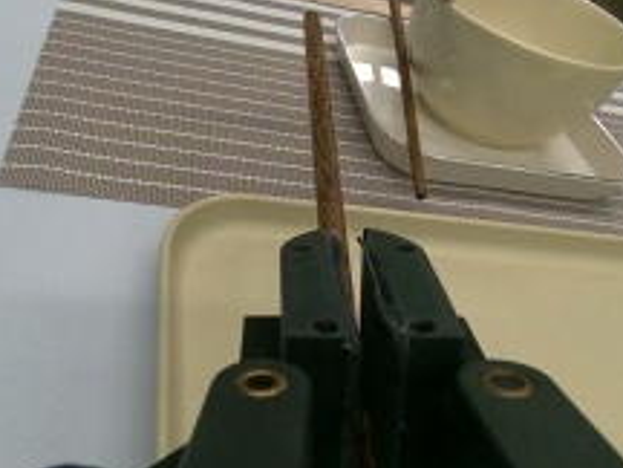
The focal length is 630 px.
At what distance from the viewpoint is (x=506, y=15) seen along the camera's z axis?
14.84 inches

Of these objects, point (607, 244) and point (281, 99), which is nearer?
point (607, 244)

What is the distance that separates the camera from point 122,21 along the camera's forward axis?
342mm

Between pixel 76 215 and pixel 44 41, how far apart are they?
0.424 ft

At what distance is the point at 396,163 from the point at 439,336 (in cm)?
23.1

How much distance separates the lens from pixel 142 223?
0.752 feet

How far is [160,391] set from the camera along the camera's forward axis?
0.539ft

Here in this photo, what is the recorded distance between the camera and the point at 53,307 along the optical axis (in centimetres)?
19.0

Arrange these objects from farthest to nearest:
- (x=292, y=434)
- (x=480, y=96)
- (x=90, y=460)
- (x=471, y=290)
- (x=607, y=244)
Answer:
1. (x=480, y=96)
2. (x=607, y=244)
3. (x=471, y=290)
4. (x=90, y=460)
5. (x=292, y=434)

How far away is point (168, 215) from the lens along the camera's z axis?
23.7 centimetres

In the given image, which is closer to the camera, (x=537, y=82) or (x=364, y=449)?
(x=364, y=449)

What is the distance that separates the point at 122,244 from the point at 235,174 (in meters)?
0.07

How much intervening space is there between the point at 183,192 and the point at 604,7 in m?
1.68

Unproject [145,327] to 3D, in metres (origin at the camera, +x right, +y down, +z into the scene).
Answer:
(-0.053, 0.030, 0.195)

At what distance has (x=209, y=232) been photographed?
0.23 meters

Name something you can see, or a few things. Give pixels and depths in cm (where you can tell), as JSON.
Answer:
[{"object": "placemat", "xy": [162, 105], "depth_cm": 29.0}, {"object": "chopstick", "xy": [321, 131]}, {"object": "bowl", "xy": [520, 56], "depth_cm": 28.4}]

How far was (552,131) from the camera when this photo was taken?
0.33 m

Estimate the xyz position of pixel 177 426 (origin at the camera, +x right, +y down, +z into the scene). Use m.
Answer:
(-0.037, 0.053, 0.168)
